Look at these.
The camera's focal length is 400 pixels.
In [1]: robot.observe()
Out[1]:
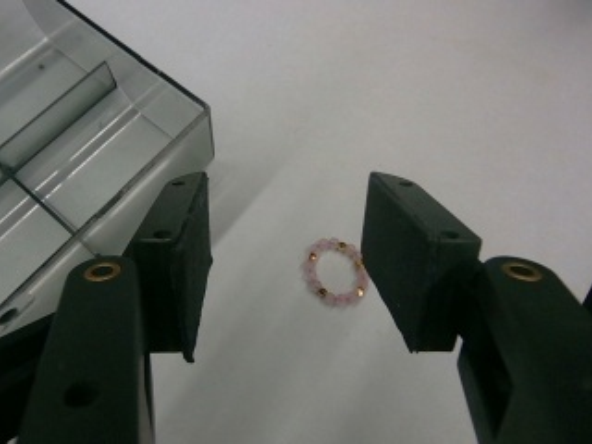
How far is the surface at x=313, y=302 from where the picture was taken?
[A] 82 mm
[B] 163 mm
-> [B] 163 mm
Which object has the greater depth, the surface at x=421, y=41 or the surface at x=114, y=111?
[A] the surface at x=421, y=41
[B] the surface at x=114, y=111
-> [A] the surface at x=421, y=41
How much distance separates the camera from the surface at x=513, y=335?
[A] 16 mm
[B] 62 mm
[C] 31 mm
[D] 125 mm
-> [B] 62 mm
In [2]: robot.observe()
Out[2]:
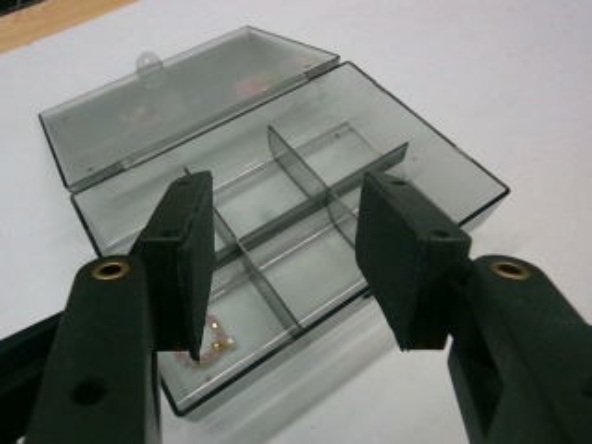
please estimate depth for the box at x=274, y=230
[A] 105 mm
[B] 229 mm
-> [B] 229 mm
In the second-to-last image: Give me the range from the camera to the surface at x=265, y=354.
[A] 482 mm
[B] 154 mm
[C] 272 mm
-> [B] 154 mm
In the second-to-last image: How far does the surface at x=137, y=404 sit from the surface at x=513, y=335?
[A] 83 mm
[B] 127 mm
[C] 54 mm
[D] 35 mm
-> [C] 54 mm
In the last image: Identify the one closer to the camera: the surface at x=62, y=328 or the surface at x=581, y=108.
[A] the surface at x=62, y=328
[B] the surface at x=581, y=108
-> [A] the surface at x=62, y=328
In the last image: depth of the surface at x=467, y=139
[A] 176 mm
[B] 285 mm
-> [B] 285 mm
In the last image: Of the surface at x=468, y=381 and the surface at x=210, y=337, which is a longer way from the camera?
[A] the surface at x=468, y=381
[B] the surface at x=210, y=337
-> [B] the surface at x=210, y=337
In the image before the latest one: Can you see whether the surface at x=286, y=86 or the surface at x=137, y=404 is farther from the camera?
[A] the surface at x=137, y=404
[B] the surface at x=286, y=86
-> [B] the surface at x=286, y=86
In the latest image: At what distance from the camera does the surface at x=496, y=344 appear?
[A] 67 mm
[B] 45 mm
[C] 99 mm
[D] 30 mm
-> [A] 67 mm
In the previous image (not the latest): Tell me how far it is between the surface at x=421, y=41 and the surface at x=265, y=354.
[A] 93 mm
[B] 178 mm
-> [B] 178 mm
